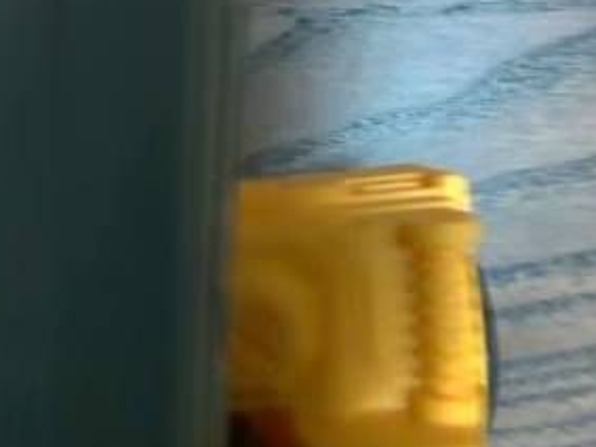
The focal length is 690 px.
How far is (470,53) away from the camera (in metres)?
0.113

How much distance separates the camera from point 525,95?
0.114 m

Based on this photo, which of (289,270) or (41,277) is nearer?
(41,277)

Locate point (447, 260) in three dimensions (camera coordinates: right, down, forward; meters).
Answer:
(0.016, 0.004, 0.073)

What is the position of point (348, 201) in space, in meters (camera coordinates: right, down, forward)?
(0.006, -0.002, 0.078)

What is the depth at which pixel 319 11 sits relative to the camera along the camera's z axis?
11.0 cm

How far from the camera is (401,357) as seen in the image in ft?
0.229

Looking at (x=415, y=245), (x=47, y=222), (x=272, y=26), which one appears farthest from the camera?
(x=272, y=26)

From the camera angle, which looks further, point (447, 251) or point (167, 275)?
point (447, 251)

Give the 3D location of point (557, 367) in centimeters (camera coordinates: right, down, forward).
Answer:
(4.6, 2.6, 12.0)

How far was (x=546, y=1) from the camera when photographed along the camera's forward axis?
0.368 feet

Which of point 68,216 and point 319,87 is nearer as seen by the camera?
point 68,216

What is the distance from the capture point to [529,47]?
11.3 centimetres

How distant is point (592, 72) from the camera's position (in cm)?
11.4

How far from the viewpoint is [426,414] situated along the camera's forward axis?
68mm

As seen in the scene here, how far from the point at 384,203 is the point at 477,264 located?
0.045 metres

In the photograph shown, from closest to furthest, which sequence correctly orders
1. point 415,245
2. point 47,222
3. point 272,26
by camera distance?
point 47,222
point 415,245
point 272,26

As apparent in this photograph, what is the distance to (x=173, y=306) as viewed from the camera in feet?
0.170

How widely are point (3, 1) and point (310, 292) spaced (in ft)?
0.131

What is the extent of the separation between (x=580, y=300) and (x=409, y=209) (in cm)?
5.8
